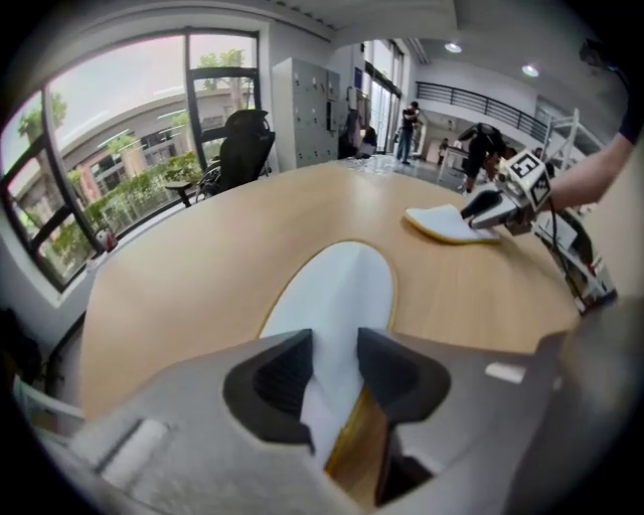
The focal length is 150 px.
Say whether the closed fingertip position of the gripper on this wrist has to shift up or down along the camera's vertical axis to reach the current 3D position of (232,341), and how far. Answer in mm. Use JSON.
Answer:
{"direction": "down", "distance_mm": 21}

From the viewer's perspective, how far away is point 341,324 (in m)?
0.105

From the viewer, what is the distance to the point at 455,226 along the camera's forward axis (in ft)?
0.733

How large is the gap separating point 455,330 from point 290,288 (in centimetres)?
16.1

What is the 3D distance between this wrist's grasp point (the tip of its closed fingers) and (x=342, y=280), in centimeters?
3.5

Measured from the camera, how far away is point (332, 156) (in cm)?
213.1

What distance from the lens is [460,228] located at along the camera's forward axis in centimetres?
22.2

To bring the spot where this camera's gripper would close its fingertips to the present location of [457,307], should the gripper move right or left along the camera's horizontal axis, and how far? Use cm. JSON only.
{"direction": "right", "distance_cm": 13.0}

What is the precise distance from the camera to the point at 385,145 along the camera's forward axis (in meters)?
4.624

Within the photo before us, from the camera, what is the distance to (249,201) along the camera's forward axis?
0.320m

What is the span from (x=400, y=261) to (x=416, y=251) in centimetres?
3.5

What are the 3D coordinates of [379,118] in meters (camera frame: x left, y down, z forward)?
(-1.600, -4.241, 3.622)

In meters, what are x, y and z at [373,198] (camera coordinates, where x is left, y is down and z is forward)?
(-0.104, -0.126, 0.328)

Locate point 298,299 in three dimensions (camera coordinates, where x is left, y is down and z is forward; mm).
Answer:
(24, 37, 117)

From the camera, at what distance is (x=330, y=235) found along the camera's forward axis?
0.707ft

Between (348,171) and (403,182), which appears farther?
(348,171)

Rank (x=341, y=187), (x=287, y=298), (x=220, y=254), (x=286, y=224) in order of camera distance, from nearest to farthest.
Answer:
(x=287, y=298)
(x=220, y=254)
(x=286, y=224)
(x=341, y=187)

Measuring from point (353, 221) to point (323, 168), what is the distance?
445mm

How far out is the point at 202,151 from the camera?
4.264 feet

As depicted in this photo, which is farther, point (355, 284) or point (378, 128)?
point (378, 128)

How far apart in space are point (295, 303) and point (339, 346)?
47 mm

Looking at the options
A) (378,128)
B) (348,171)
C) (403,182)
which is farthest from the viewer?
(378,128)

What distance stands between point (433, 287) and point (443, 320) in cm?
4.1

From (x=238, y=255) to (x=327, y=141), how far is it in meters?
2.374

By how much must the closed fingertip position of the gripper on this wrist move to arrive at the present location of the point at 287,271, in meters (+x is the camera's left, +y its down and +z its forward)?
(0.054, -0.033, 0.055)

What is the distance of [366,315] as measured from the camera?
4.42 inches

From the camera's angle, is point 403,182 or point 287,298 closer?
point 287,298
